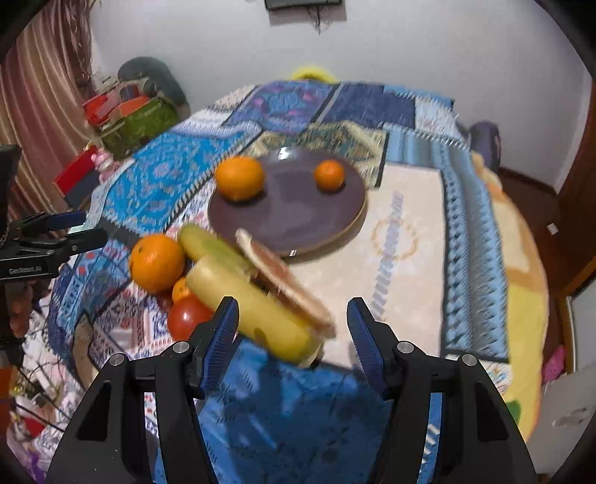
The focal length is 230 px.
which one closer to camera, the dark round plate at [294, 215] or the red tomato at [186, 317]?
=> Between the red tomato at [186, 317] and the dark round plate at [294, 215], the nearer to the camera turns out to be the red tomato.
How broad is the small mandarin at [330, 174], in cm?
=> Width-wise, the small mandarin at [330, 174] comes in at 3.8 cm.
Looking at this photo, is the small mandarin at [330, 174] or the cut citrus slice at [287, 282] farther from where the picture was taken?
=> Seen from the camera, of the small mandarin at [330, 174] and the cut citrus slice at [287, 282] the further one is the small mandarin.
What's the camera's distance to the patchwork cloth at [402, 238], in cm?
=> The camera is separated from the patchwork cloth at [402, 238] by 23.0 cm.
